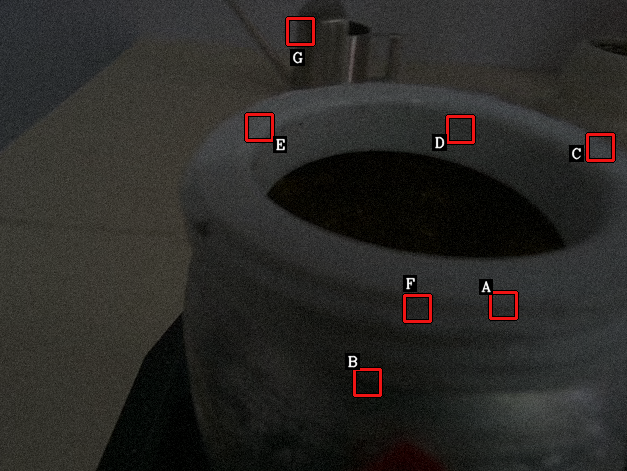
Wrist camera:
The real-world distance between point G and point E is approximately 44.8 cm.
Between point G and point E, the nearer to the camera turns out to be point E.
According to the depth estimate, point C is 6.7 cm from the camera.
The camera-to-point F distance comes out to 5.3 cm.
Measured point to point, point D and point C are 2.2 cm apart.
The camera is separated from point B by 5.3 cm.
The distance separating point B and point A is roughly 2.0 cm.
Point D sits 7.0 cm from the camera.
